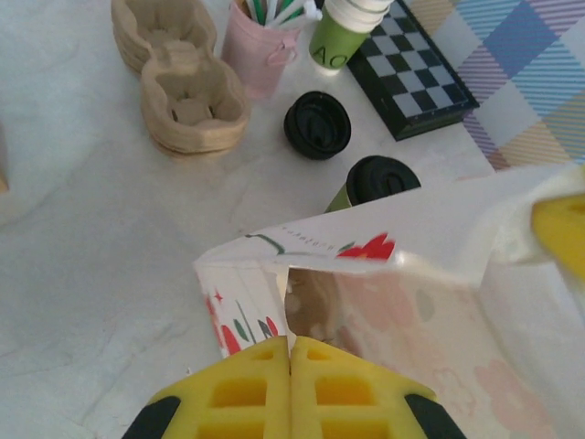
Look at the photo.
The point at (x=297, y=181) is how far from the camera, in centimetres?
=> 47.9
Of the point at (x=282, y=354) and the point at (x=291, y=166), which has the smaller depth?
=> point at (x=282, y=354)
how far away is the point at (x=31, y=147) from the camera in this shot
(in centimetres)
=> 38.1
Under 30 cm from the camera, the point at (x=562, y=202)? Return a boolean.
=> True
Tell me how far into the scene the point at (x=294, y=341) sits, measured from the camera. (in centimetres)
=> 8.5
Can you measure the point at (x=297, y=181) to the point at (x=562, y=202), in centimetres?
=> 37.4
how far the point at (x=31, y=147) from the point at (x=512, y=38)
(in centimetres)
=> 73.6
